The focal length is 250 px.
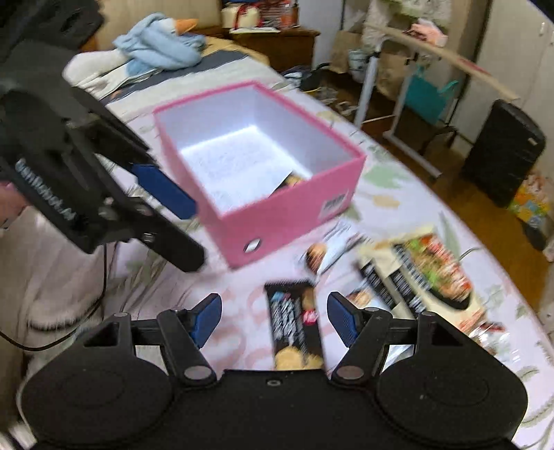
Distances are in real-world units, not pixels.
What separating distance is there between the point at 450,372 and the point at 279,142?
0.480 meters

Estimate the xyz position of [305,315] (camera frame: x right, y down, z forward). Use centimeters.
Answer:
(3.7, 8.6, 28.9)

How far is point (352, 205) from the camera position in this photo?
40.4 centimetres

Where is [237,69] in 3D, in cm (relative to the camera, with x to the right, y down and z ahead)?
(-12.6, -60.7, 76.4)

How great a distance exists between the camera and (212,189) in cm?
40.7

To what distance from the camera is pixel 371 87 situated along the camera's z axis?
0.843 m

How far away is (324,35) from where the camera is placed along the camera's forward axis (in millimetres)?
1364

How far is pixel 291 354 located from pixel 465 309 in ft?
0.729

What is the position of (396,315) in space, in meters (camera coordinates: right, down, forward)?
(0.142, 0.086, 0.265)

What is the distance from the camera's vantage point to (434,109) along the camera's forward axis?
1103mm

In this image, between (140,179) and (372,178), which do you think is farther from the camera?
(372,178)

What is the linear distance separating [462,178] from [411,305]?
1359mm

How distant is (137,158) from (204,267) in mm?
196

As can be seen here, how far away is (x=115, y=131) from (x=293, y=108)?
32.2cm

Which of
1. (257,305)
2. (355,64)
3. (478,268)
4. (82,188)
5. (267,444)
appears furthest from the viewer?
(355,64)

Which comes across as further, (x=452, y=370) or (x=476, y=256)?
(x=476, y=256)

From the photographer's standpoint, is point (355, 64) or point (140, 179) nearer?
point (140, 179)

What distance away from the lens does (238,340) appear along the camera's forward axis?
278 mm

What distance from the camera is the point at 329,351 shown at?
27.2cm

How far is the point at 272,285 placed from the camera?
31.4 cm

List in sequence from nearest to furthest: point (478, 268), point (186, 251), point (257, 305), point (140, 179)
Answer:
point (186, 251) → point (140, 179) → point (257, 305) → point (478, 268)

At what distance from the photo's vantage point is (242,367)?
0.259 meters

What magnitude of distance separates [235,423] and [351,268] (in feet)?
1.042
